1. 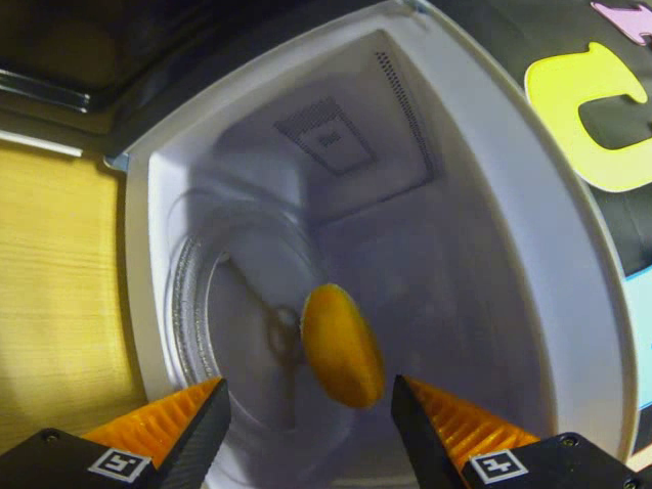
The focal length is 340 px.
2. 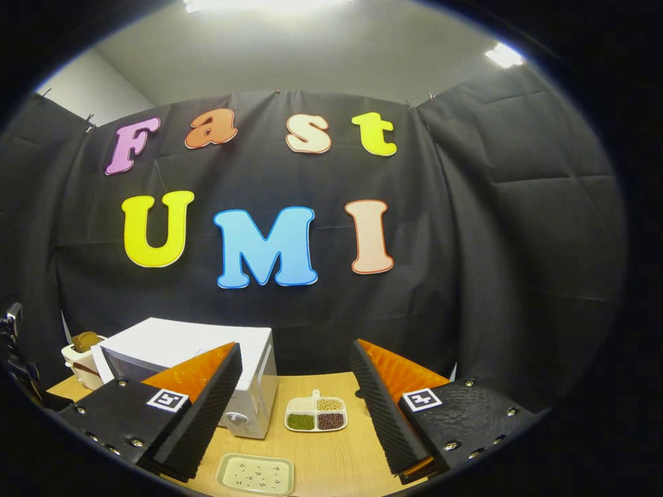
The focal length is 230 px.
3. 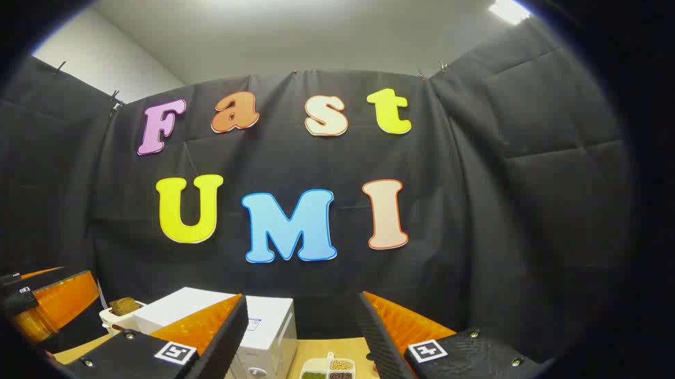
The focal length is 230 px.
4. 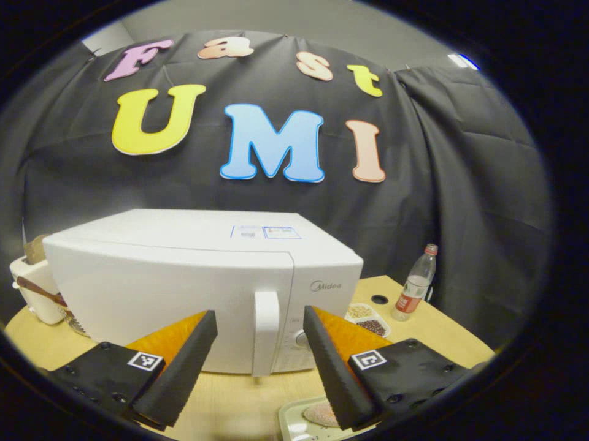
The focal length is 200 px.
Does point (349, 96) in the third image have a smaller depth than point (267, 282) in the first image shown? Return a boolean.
false
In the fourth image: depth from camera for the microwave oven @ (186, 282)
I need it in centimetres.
15.5 cm
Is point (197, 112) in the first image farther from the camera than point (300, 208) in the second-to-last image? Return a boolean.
false
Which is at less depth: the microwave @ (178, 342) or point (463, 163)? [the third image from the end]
the microwave @ (178, 342)
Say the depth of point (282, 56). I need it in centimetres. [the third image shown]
184.6 cm
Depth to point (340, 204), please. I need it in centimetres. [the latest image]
71.4 cm
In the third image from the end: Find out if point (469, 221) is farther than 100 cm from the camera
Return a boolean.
false
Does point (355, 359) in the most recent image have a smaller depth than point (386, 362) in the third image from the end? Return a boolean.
true
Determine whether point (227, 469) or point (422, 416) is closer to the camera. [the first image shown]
point (422, 416)
